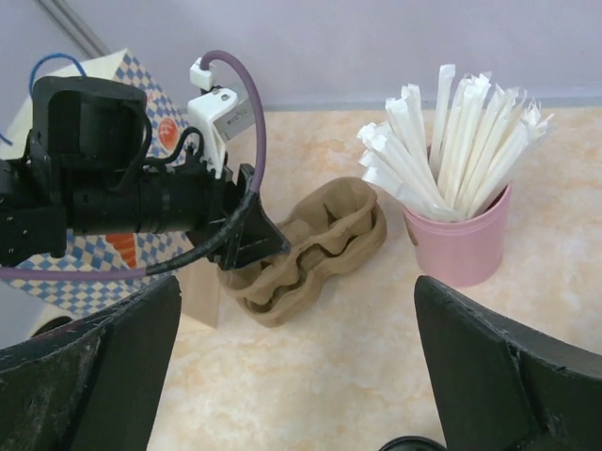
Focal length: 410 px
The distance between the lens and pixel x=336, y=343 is twenty inches.
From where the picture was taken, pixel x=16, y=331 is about thirty inches away.
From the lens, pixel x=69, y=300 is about twenty inches away.
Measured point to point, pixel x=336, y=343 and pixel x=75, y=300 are thirteen inches apart.
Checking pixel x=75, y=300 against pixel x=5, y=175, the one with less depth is pixel x=5, y=175.
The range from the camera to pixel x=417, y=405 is eighteen inches.
